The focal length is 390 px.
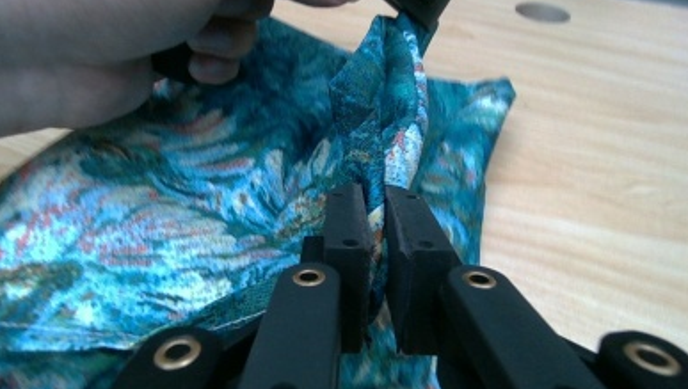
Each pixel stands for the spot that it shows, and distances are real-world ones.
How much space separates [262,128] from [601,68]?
0.265 metres

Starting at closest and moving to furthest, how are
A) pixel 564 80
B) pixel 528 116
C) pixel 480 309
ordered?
pixel 480 309
pixel 528 116
pixel 564 80

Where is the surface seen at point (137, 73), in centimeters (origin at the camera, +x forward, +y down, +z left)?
(14.2, -4.5, 7.7)

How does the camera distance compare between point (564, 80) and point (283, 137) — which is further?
point (564, 80)

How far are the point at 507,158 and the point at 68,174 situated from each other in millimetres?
211

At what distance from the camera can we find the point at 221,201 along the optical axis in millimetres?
161

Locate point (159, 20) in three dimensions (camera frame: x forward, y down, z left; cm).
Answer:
(11.9, -5.5, 5.8)

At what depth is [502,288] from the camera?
6.8 cm

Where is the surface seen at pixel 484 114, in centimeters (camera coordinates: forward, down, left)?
(19.5, -4.0, -7.1)

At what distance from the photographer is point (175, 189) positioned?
16.1 centimetres

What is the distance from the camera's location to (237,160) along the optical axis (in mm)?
174

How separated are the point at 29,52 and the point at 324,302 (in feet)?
0.388

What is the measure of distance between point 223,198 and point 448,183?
0.097 meters

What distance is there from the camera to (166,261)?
0.130m

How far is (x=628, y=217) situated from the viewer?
189 mm

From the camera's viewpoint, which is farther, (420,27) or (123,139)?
(420,27)

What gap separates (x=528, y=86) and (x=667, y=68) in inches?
4.73

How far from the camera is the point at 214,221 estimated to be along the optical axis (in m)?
0.152

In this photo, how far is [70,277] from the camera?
0.120m

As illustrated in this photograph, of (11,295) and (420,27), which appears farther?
(420,27)

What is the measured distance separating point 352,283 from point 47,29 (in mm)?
113

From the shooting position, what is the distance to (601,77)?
28.2 cm

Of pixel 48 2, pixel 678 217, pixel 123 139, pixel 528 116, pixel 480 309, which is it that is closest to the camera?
pixel 480 309
